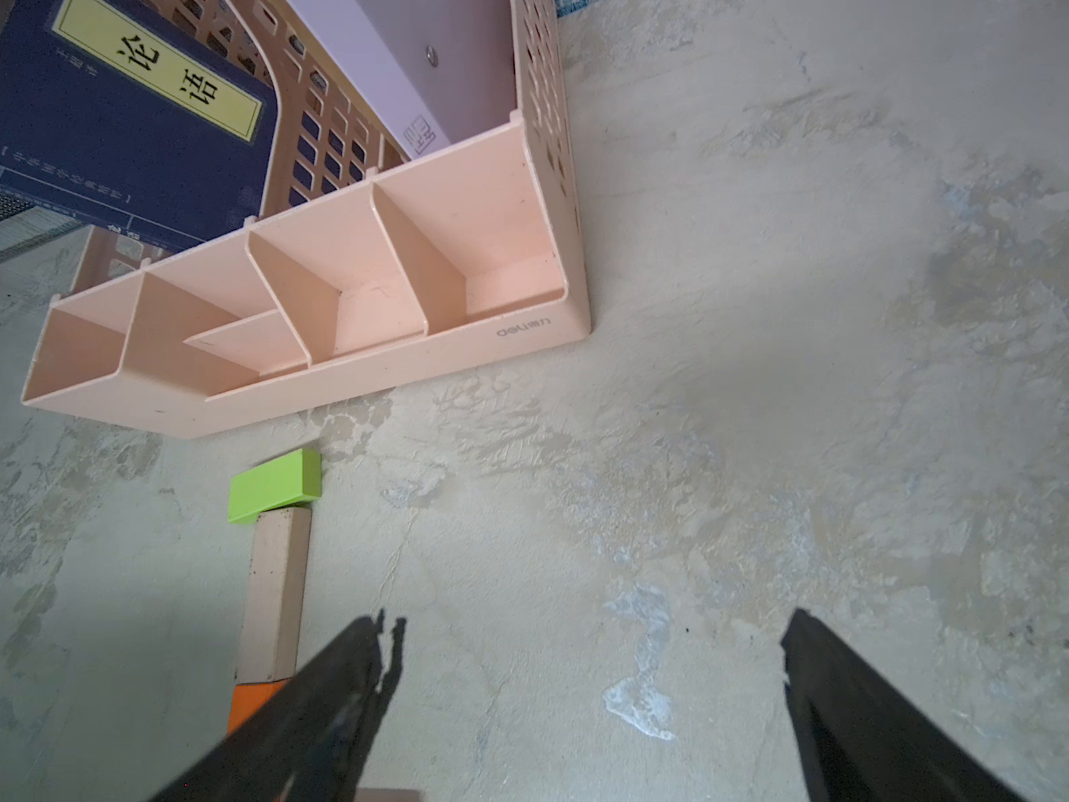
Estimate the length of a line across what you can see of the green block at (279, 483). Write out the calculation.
Actual size ≈ 6.7 cm
Edge pixels: (228, 502), (321, 469)
Size in the image = √((321 - 228)² + (502 - 469)²) = 99 px
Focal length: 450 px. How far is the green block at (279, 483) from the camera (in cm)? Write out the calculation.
Distance from the camera = focal length · actual size / size in the image = 450 · 6.7 / 99 = 30.5 cm
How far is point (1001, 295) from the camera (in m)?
0.211
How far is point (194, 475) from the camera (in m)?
0.337
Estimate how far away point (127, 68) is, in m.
0.268
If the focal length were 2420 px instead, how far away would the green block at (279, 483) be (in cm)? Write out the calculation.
Distance from the camera = focal length · actual size / size in the image = 2420 · 6.7 / 99 = 163.8 cm
